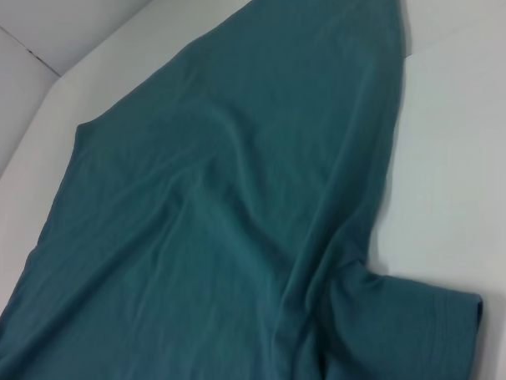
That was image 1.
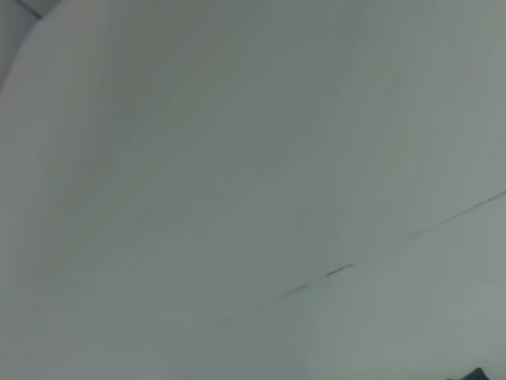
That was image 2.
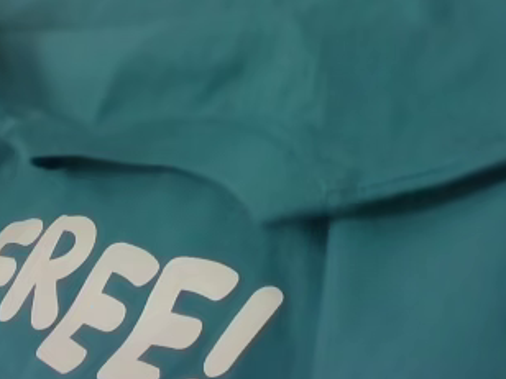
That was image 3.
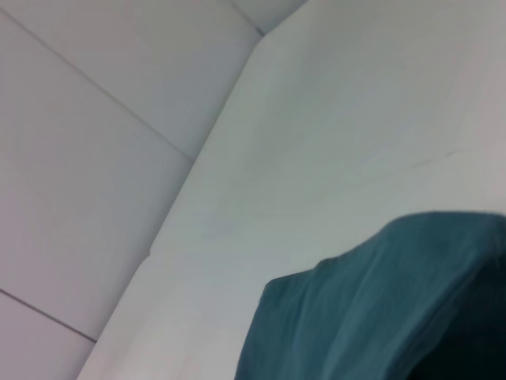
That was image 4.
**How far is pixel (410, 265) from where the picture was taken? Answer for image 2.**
Somewhere near 425 mm.

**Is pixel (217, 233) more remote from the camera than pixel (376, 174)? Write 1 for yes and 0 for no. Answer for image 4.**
1

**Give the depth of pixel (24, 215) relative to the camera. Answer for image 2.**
It's 853 mm away.

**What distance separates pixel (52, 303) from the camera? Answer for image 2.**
705 mm or so.

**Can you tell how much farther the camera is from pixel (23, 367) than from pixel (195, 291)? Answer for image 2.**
Something like 125 mm.

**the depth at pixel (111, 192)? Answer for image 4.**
Close to 865 mm.

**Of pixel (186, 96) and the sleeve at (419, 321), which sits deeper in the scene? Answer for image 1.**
Pixel (186, 96) is farther.

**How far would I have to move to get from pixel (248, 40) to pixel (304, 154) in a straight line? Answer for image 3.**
They're about 84 mm apart.

